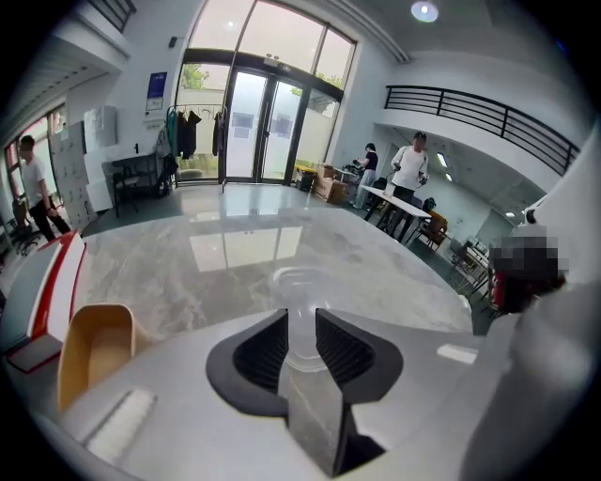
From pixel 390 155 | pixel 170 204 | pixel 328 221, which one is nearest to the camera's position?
pixel 328 221

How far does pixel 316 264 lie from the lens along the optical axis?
11.58 inches

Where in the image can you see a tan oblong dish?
(94,347)

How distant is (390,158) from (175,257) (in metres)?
5.794

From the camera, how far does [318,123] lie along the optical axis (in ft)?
9.156

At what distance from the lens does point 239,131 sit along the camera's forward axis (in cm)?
225.9

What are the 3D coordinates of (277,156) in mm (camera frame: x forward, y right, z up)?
(2901, -505, 1887)

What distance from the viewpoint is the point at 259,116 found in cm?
222.6

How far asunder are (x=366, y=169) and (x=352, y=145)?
0.914 m

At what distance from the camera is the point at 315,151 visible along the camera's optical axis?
320.3 centimetres

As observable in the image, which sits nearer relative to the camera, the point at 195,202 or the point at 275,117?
the point at 195,202

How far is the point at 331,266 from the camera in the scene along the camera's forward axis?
0.298 meters

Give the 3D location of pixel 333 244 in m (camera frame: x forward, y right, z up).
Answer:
(0.369, 0.090, -0.013)

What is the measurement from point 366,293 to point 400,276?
0.475 feet

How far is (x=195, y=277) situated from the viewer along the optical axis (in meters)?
0.199

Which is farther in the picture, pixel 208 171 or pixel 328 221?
pixel 208 171

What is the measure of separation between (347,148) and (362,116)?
100.1 centimetres

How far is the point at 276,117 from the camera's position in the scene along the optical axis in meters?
2.369
